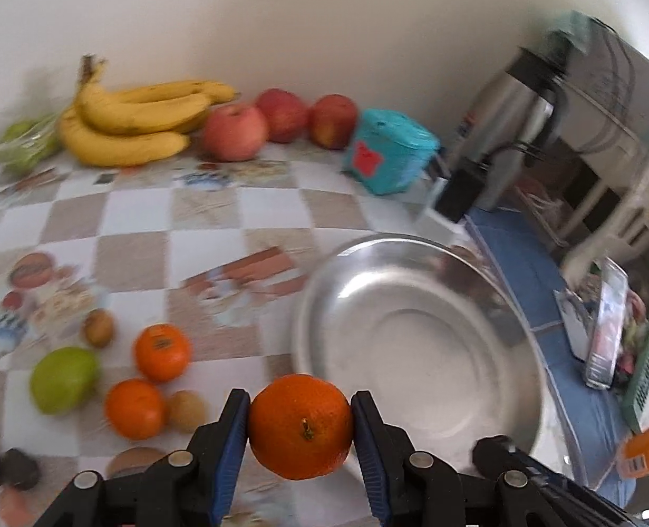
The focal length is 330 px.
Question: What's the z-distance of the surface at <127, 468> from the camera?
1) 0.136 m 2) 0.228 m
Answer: 1)

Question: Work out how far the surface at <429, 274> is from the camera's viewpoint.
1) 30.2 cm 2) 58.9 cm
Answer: 1)

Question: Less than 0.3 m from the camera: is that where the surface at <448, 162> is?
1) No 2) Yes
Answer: 1)

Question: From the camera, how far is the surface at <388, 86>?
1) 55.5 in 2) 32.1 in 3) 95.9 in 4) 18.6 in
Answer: 4)

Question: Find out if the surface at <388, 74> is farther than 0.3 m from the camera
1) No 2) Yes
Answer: 2)

